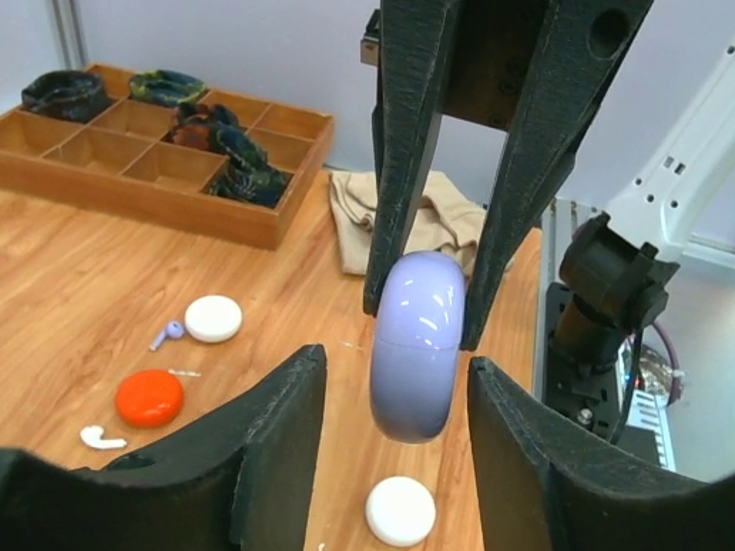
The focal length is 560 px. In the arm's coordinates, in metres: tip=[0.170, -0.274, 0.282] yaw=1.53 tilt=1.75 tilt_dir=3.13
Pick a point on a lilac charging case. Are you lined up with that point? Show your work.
Lilac charging case: at (422, 302)
Where the gripper would land, going straight down: (392, 361)
Offset right in the picture ≈ 0.003 m
Offset up in the picture ≈ -0.009 m (measured parallel to the ground, though from here the point appears above the landing spot)
Picture right, in the arm's axes = (cos(yaw), sin(yaw)) = (cos(1.53), sin(1.53)) = (0.041, 0.999)
Picture up, in the arm's axes = (-sin(yaw), cos(yaw)) = (-0.999, 0.041)
Move = offset right × picture right + offset up × picture up = 0.003 × (0.041, 0.999) + (-0.009) × (-0.999, 0.041) = (0.009, 0.003) m
Goal = tip + move = (0.170, -0.274) + (0.009, 0.003) = (0.179, -0.271) m
Length of the move = √(0.009² + 0.003²) = 0.009 m
Lined up (within 0.02 m)? 0.009 < 0.02, so yes
